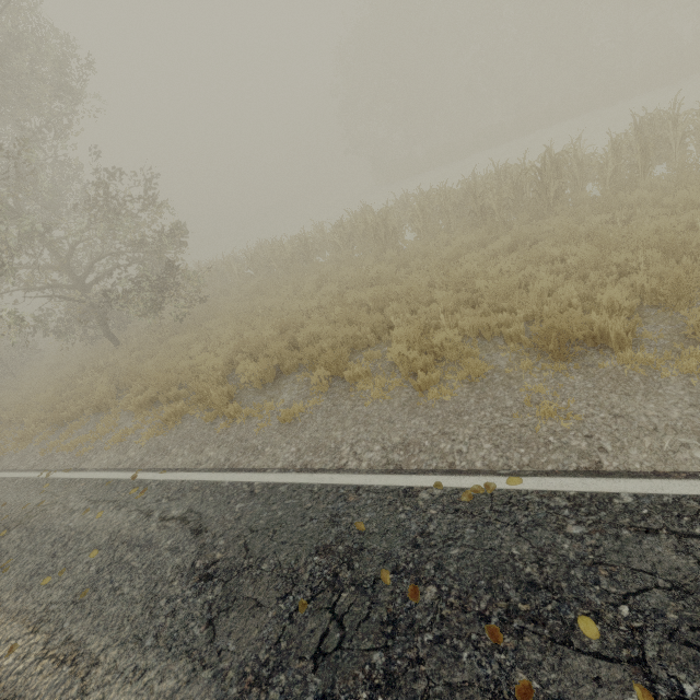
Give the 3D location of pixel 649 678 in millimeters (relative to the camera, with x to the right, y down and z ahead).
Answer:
(1866, 2051, 2184)

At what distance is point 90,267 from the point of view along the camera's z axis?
15.0 m

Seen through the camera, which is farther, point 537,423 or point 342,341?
point 342,341

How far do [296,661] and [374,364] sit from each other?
4.83 meters

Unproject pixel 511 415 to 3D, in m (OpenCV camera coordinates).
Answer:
(2.15, 0.87, 4.67)

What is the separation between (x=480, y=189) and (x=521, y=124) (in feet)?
78.5

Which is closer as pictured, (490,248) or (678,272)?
(678,272)

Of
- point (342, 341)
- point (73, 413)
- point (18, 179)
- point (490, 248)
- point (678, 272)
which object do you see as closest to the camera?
point (678, 272)

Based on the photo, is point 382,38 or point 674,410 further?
point 382,38

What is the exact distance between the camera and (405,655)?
8.96 ft

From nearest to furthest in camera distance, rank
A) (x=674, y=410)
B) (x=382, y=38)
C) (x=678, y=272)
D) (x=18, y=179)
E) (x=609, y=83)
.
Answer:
1. (x=674, y=410)
2. (x=678, y=272)
3. (x=18, y=179)
4. (x=609, y=83)
5. (x=382, y=38)

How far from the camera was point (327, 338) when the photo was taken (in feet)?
28.9

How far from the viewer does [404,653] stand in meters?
2.74

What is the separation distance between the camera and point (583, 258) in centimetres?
706

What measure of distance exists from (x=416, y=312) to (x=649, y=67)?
32567 millimetres

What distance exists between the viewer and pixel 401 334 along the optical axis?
7.01 metres

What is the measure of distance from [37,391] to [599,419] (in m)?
20.5

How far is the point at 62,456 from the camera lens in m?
9.02

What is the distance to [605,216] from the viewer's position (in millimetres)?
8516

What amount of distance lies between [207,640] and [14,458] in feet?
35.4
